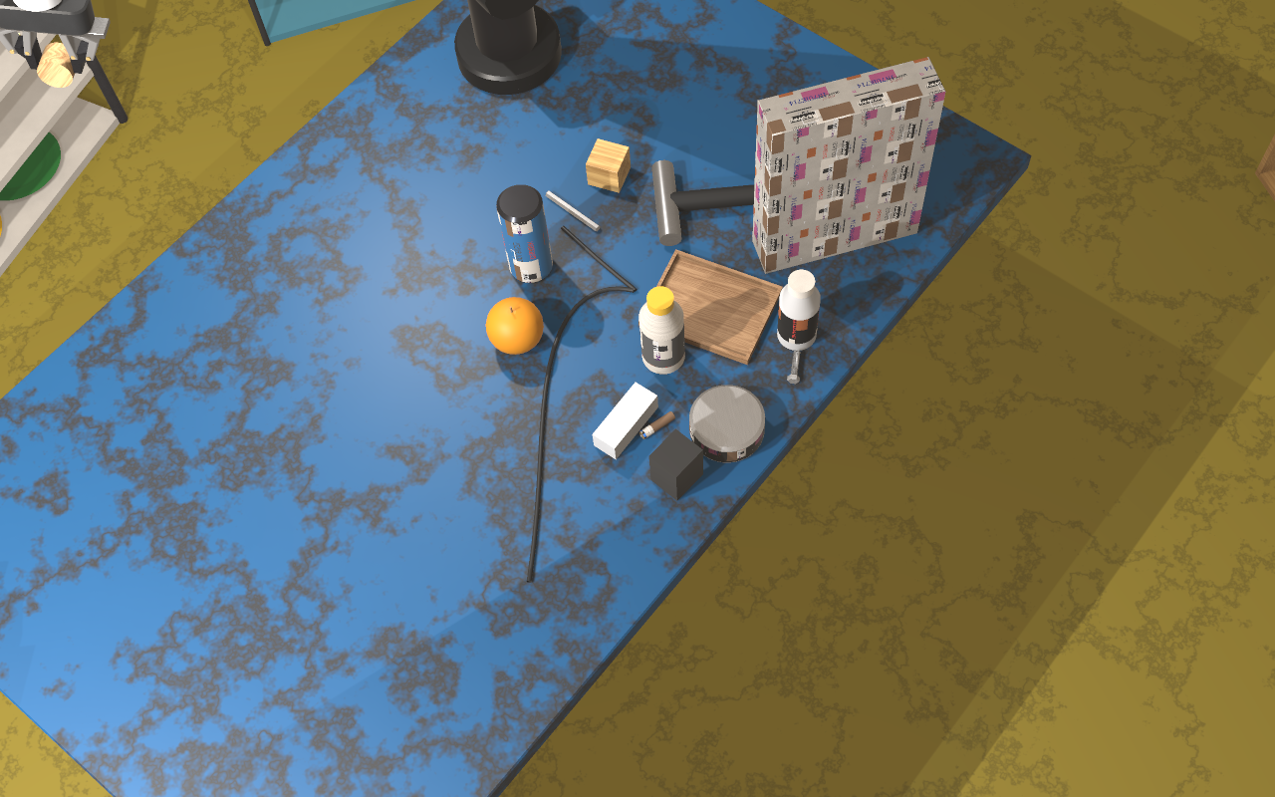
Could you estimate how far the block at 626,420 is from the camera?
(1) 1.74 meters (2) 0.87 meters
1
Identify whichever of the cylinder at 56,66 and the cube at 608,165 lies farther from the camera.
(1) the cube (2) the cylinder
1
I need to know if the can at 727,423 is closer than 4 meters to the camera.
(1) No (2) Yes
2
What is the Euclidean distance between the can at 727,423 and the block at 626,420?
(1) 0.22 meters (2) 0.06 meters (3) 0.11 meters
3
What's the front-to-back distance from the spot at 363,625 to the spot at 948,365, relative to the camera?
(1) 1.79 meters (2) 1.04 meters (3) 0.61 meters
2
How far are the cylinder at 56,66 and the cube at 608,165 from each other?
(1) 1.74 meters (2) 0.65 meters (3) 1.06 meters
2
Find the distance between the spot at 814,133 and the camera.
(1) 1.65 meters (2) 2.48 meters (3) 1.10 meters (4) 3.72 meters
1
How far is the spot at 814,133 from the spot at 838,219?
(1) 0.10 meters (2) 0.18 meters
2
